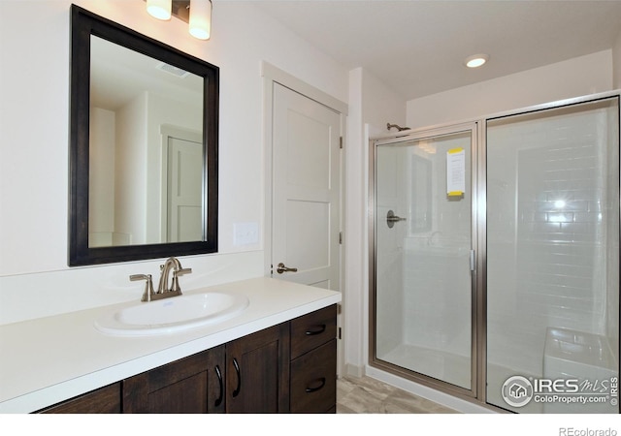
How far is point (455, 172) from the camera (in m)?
2.252
